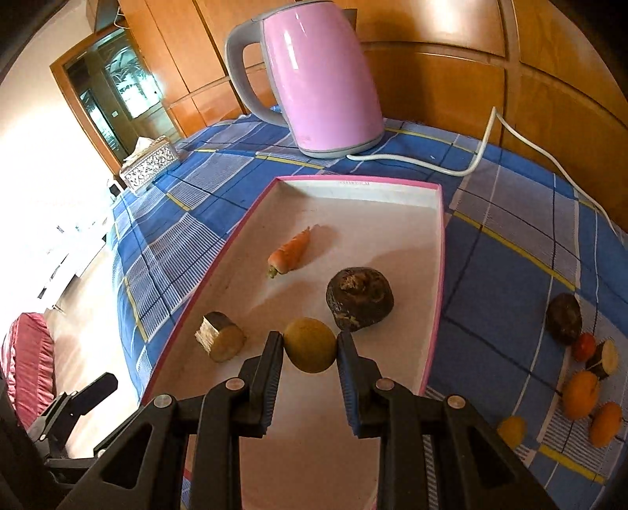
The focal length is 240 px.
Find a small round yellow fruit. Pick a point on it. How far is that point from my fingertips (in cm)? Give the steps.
Where the fingertips would meet: at (310, 340), depth ≈ 12.9 cm
Small round yellow fruit: at (310, 344), depth ≈ 10.5 cm
Ahead = object depth - fingertip depth = 10.5 - 12.9 = -2.4 cm
Right of the fingertips ≈ 0.0 cm
Down from the fingertips ≈ -0.5 cm
Distance = sqrt(ahead^2 + right^2 + down^2) = sqrt((-2.4)^2 + 0.0^2 + (-0.5)^2) = 2.5 cm
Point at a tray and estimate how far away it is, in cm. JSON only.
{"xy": [308, 463], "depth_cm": 11.9}
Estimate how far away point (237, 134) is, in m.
0.525
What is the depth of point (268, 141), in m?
0.421
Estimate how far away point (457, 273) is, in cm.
17.2
